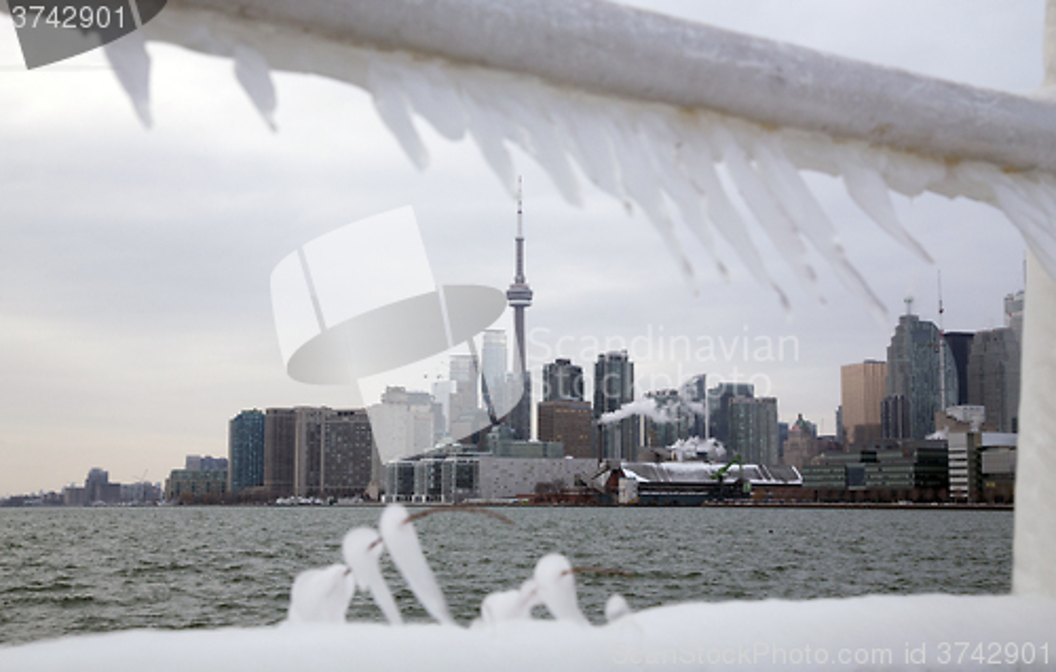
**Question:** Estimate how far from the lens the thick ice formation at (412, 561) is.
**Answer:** 1067mm

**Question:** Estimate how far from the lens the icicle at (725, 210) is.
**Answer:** 1034mm

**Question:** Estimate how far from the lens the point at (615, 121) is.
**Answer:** 1020mm

